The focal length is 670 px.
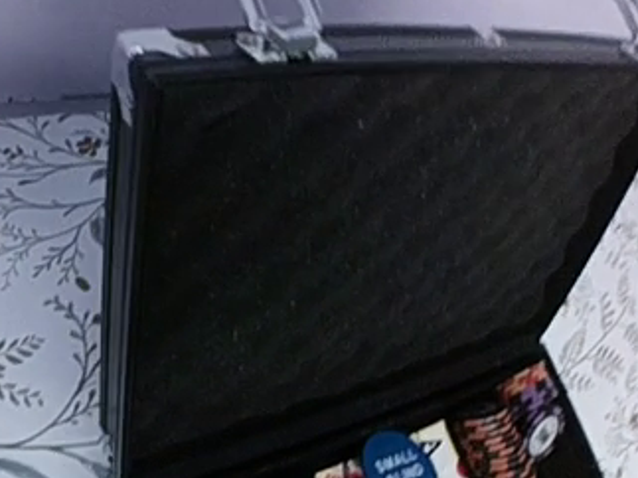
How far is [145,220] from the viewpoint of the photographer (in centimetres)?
19.2

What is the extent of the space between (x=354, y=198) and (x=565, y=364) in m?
0.313

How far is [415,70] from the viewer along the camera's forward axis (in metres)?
0.213

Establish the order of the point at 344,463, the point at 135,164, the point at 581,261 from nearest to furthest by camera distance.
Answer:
the point at 135,164 < the point at 344,463 < the point at 581,261

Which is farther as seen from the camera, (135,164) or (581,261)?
(581,261)

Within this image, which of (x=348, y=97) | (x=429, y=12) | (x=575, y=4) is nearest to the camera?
(x=348, y=97)

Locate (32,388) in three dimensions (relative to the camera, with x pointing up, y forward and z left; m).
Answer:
(-0.078, 0.323, 0.148)

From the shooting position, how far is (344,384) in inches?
13.71

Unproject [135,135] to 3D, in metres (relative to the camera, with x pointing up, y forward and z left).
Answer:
(0.028, 0.174, 0.049)

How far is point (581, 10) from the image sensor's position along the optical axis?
1.816 ft

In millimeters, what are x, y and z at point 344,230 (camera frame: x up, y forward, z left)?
(3, 260, -10)

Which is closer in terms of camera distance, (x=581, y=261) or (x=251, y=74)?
(x=251, y=74)

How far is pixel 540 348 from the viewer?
16.99 inches

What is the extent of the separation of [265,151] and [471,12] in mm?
372

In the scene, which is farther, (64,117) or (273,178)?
(64,117)

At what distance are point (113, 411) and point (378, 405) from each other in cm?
15.5

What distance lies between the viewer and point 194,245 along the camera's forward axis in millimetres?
217

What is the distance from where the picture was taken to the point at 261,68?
7.05 inches

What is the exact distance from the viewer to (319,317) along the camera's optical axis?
0.965 ft

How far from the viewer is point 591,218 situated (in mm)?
379

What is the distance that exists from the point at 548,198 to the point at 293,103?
185mm

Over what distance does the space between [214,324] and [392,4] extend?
0.314m

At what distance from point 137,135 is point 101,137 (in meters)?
0.267
